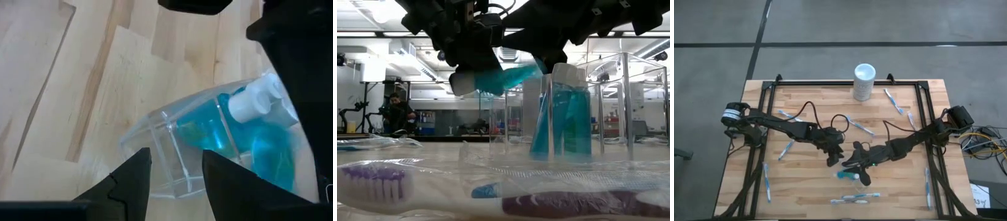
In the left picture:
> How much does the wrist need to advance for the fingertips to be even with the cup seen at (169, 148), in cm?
9.9
